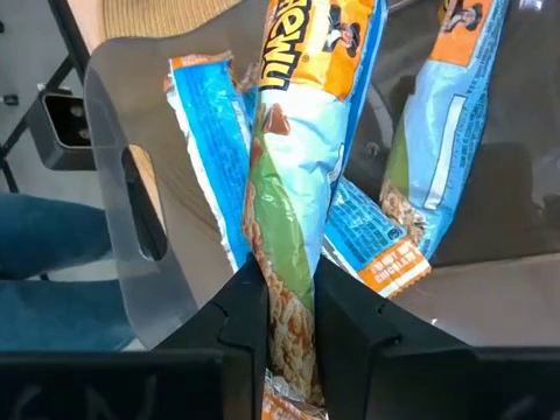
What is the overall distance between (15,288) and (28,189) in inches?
61.94

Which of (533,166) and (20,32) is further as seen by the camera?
(20,32)

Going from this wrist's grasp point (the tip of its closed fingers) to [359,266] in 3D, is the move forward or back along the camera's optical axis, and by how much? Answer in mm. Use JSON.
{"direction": "forward", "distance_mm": 37}

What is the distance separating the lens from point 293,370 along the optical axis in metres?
0.087

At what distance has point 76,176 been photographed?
1.643 metres

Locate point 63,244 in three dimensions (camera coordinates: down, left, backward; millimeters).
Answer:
(67, 424, -718)

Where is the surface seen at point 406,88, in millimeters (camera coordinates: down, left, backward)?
(-55, -57, -175)

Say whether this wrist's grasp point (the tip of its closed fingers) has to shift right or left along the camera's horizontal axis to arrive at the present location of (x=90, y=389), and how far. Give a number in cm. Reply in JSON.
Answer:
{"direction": "left", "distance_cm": 2.1}

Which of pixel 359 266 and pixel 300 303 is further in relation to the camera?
pixel 359 266

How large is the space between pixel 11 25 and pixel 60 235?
5.736 ft

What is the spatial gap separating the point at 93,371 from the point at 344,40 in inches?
3.40

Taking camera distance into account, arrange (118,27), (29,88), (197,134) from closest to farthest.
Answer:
(197,134) < (118,27) < (29,88)

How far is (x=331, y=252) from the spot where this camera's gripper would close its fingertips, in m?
0.044

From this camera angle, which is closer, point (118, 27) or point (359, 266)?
point (359, 266)

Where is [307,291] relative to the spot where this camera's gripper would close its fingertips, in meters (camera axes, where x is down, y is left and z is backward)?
(0.001, -0.002, 0.022)

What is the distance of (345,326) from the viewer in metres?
0.073

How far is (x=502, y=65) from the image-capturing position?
0.522 feet

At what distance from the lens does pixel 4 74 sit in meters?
1.882

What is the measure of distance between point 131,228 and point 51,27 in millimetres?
1964

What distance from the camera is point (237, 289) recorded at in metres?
0.079

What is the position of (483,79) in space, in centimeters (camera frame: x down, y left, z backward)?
(-4.7, -7.3, -14.0)

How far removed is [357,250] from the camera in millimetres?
149

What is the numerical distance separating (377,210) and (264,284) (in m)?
0.084

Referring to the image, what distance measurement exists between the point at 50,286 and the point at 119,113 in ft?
1.910

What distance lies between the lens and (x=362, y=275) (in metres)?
0.146

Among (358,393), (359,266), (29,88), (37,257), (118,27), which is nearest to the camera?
(358,393)

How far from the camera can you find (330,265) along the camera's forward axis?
9.6 cm
